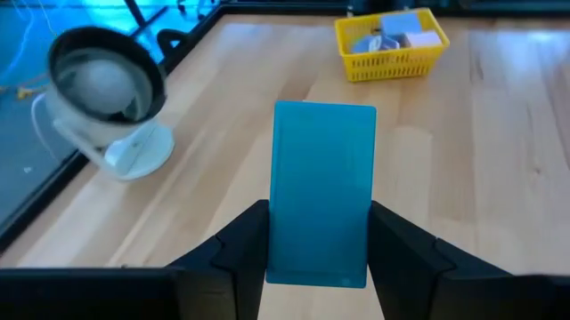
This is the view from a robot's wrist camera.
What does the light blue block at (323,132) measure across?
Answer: 1.3 inches.
